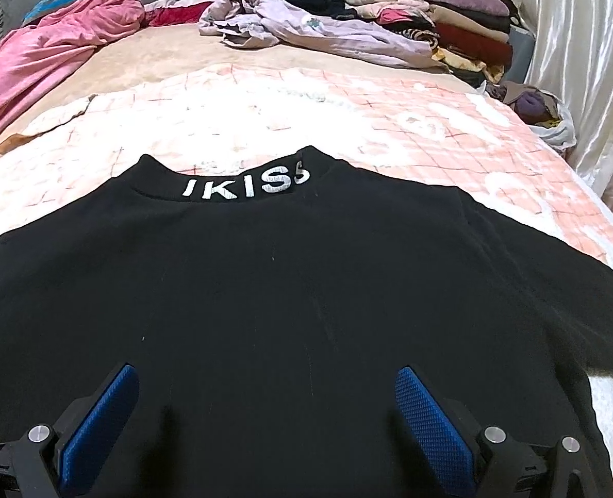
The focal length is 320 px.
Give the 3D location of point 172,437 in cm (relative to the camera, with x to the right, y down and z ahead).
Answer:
(-5.3, 7.7, 10.4)

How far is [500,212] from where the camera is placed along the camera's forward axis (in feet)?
0.889

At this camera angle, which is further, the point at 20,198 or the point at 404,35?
the point at 404,35

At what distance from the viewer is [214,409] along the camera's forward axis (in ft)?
0.377

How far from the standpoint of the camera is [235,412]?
0.379 ft

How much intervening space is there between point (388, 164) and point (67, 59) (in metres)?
0.891

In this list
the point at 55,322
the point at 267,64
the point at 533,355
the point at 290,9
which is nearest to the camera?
the point at 55,322

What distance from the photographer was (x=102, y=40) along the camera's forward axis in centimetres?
77.5

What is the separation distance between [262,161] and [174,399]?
8.26 inches

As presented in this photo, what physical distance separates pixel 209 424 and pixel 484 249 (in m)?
0.208

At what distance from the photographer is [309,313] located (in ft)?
0.499

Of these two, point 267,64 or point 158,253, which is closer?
point 158,253

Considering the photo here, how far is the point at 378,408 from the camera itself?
12.5 cm

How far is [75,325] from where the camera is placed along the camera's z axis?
0.404 feet

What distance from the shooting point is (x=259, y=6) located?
2.276 feet

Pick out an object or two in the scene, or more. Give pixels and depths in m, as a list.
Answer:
- black shirt [250, 300]: 0.151 m

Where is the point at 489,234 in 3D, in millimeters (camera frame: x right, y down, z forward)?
(143, -14, 218)

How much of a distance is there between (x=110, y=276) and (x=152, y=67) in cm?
58.1
